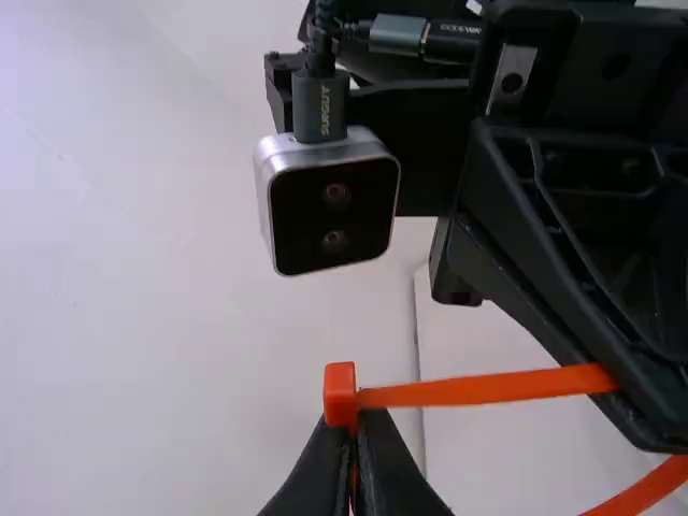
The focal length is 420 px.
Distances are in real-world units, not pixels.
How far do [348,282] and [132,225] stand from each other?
1.287 ft

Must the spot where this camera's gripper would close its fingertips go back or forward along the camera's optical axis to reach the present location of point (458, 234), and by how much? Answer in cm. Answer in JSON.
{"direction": "forward", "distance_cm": 3.6}

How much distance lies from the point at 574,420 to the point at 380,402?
0.502m

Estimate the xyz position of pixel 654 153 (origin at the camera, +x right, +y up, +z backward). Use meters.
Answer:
(0.080, 0.029, -0.111)

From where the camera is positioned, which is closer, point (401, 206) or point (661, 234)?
point (661, 234)

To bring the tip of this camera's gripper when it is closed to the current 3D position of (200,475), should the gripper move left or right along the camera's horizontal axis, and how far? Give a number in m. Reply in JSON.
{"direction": "left", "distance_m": 0.140}

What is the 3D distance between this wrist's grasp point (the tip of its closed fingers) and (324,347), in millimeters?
536

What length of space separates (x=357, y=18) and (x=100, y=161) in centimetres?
48.0

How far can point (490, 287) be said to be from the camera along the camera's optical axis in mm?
119

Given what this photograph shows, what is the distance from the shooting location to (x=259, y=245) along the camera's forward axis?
2.148 ft

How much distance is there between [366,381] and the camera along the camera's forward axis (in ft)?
2.109

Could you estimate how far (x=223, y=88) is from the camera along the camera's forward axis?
2.787ft

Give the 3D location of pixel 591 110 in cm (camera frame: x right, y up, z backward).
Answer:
(6.9, 4.4, -12.0)

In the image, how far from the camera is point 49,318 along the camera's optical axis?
14.66 inches

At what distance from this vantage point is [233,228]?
63.7cm

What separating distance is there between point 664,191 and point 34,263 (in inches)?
18.75

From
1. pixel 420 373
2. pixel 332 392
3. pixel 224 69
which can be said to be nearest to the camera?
pixel 332 392

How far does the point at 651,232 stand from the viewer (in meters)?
0.115

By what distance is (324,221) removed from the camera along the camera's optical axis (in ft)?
0.435

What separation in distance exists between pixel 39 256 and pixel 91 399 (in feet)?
0.497

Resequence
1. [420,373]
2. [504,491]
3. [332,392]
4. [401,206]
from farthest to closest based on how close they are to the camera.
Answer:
[420,373] → [504,491] → [401,206] → [332,392]

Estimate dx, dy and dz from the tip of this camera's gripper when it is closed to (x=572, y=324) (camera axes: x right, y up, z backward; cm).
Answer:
(4.7, 2.1, 0.4)

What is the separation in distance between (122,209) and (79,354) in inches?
7.91

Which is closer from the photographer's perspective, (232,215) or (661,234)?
(661,234)

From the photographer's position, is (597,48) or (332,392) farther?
(597,48)

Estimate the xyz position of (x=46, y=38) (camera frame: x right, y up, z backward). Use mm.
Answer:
(-436, 319, -592)

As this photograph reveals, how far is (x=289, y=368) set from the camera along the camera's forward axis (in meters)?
0.545
